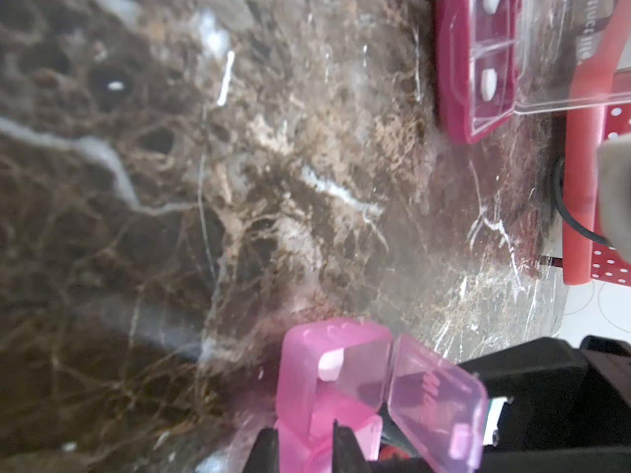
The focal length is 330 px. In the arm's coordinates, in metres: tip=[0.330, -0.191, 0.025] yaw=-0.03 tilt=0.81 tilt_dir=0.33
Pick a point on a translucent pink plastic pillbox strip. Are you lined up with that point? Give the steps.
Translucent pink plastic pillbox strip: pixel (309, 373)
Spot straight below the gripper: (302, 447)
Error right in the image ≈ 0.003 m
Error up in the image ≈ 0.021 m
Image right, in the arm's axes = (cos(yaw), sin(yaw)) = (cos(-0.03), sin(-0.03)) = (1.000, -0.030)
Image up, in the arm's axes = (-sin(yaw), cos(yaw)) = (0.030, 1.000)
Move = error right * image right + error up * image up = 0.003 * (1.000, -0.030) + 0.021 * (0.030, 1.000) = (0.004, 0.021) m
Goal = tip + move = (0.330, -0.191) + (0.004, 0.021) = (0.334, -0.170) m
Distance to move = sqrt(0.004^2 + 0.021^2) = 0.021 m
Lined up (within 0.02 m)? 0.021 >= 0.02, so no
